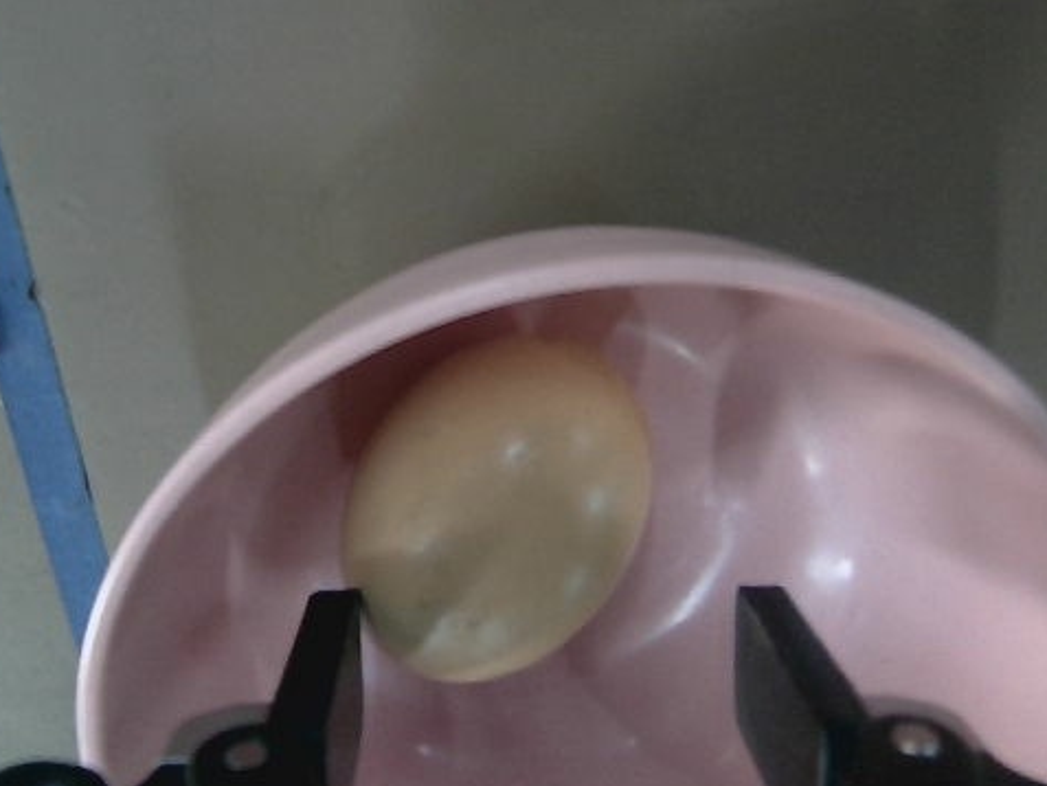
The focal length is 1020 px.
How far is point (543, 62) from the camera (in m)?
0.151
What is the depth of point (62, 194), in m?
0.154
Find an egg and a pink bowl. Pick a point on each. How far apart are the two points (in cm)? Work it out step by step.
Egg: pixel (499, 488), depth: about 13.9 cm
Pink bowl: pixel (850, 459), depth: about 15.8 cm
Difference across the image: about 5.5 cm
Depth difference = 15.8 - 13.9 = 1.9 cm
Straight-line distance = sqrt(difference across the image^2 + depth difference^2) = sqrt(5.5^2 + 1.9^2) = 5.8 cm
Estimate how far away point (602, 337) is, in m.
0.159
